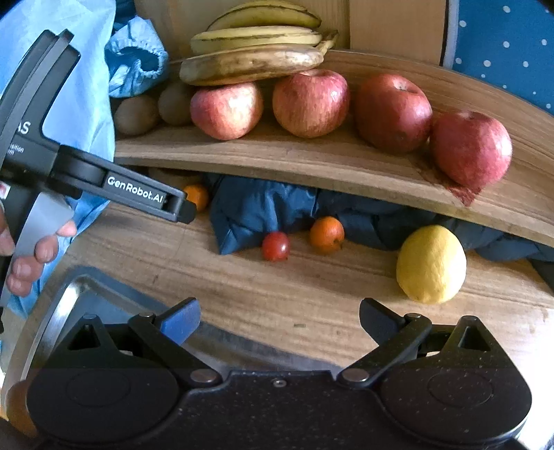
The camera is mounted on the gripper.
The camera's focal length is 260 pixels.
True or false: the cherry tomato @ (276, 245) is not larger than the lemon in real life?
Answer:
true
Suppose a toy car drives from the lemon straight to the photo's left side. Does it have to cross the middle of the photo?
Answer:
yes
After the wrist spins the camera half a turn around its viewing axis, where would the cherry tomato @ (276, 245) be relative to the lemon: left or right?
Answer:
right
